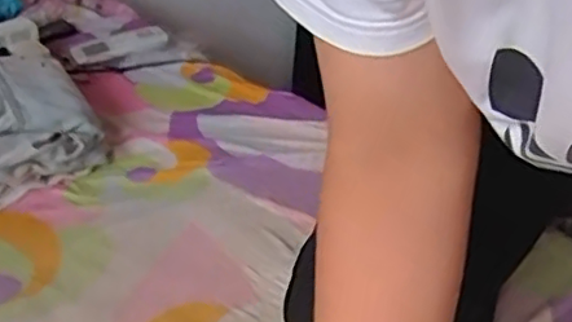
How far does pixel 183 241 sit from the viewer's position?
2.678 ft

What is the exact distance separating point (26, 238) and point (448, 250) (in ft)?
1.86

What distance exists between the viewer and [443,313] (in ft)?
1.35

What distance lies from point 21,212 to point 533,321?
22.99 inches

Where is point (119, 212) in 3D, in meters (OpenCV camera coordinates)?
(-0.198, 0.062, 0.865)

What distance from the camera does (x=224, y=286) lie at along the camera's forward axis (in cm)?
76.0

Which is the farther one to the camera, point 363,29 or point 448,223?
point 448,223

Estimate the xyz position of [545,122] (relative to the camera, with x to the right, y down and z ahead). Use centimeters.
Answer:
(11.4, -1.7, 32.9)

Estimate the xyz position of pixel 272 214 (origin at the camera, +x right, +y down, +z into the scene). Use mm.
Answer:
(-16, 62, 852)

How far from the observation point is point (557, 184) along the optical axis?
668 mm

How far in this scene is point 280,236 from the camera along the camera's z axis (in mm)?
819

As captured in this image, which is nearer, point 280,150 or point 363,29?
point 363,29

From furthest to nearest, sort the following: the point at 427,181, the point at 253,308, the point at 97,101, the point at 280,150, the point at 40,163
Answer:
the point at 97,101
the point at 280,150
the point at 40,163
the point at 253,308
the point at 427,181

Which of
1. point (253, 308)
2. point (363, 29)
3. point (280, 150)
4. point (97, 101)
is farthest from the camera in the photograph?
point (97, 101)

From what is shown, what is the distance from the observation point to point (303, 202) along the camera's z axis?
35.45 inches

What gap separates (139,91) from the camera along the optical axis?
1.14 meters

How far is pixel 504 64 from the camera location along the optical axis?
33.7cm

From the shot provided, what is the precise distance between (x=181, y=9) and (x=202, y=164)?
0.73m

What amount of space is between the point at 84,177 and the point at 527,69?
0.69 metres

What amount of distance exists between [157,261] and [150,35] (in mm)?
523

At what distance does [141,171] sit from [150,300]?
239 millimetres

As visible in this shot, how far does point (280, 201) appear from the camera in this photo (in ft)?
2.94

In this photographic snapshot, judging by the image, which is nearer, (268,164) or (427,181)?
(427,181)
